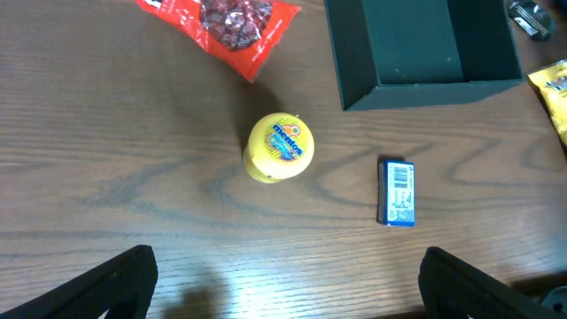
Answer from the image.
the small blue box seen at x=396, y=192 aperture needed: 0.041 m.
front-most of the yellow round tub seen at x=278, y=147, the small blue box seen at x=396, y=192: The yellow round tub.
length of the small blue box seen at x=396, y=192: 0.080 m.
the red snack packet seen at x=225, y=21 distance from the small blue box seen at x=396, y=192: 0.272 m.
